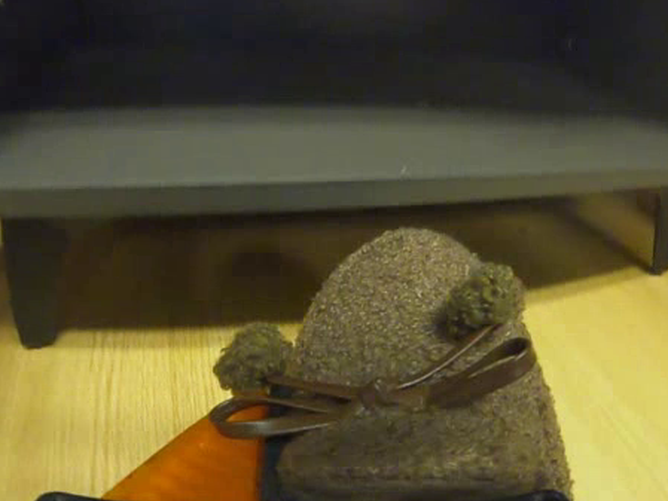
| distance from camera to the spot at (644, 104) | 35 centimeters |
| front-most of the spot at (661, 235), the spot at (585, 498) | the spot at (585, 498) |
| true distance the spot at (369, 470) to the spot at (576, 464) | 19 centimeters |
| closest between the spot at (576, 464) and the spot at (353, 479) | the spot at (353, 479) |
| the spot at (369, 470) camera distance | 9 centimeters |
